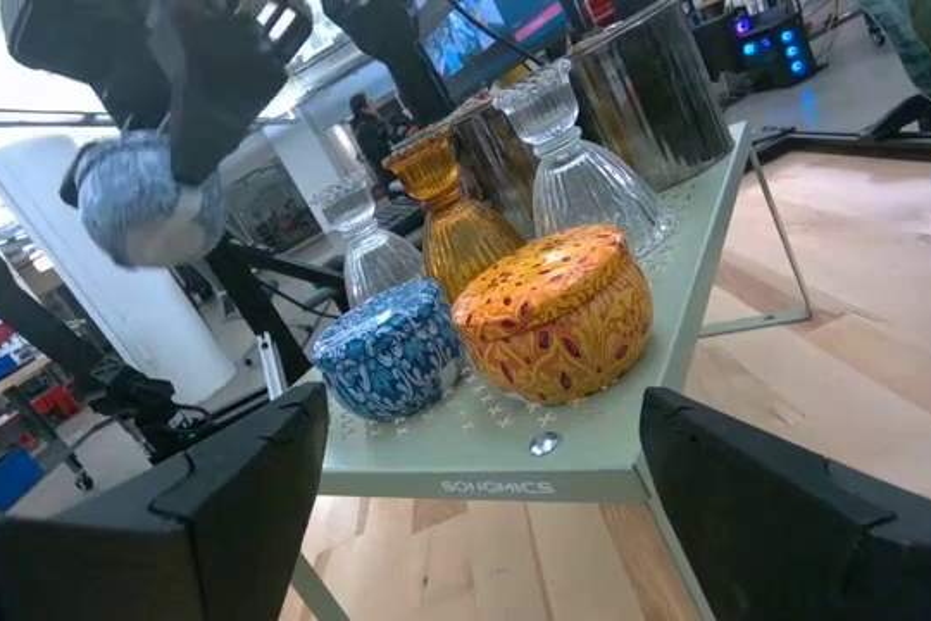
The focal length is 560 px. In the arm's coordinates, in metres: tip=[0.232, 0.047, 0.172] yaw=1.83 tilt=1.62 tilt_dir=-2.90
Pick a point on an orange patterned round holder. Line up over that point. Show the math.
Orange patterned round holder: pixel (556, 311)
Spot straight below the gripper: below the image
Gap right in the image ~ 0.025 m
Gap up in the image ~ 0.075 m
Image right, in the arm's axes = (cos(yaw), sin(yaw)) = (cos(1.83), sin(1.83)) = (-0.256, 0.967)
Image up, in the arm's axes = (-sin(yaw), cos(yaw)) = (-0.967, -0.256)
Move = gap right * image right + gap up * image up = 0.025 * (-0.256, 0.967) + 0.075 * (-0.967, -0.256) = (-0.079, 0.005) m
New position = tip + move = (0.232, 0.047) + (-0.079, 0.005) = (0.153, 0.052) m
Distance to move = sqrt((-0.079)**2 + 0.005**2) = 0.079 m
Lined up before the move (within 0.02 m)? 0.079 >= 0.02, so no
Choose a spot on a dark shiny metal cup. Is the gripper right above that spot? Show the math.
Dark shiny metal cup: pixel (652, 87)
Spot straight below the gripper: below the image
Gap right in the image ~ 0.139 m
Gap up in the image ~ 0.249 m
Image right, in the arm's axes = (cos(yaw), sin(yaw)) = (cos(1.83), sin(1.83)) = (-0.256, 0.967)
Image up, in the arm's axes = (-sin(yaw), cos(yaw)) = (-0.967, -0.256)
Move = gap right * image right + gap up * image up = 0.139 * (-0.256, 0.967) + 0.249 * (-0.967, -0.256) = (-0.276, 0.071) m
New position = tip + move = (0.232, 0.047) + (-0.276, 0.071) = (-0.044, 0.118) m
Distance to move = sqrt((-0.276)**2 + 0.071**2) = 0.285 m
Lined up (within 0.02 m)? 0.285 >= 0.02, so no
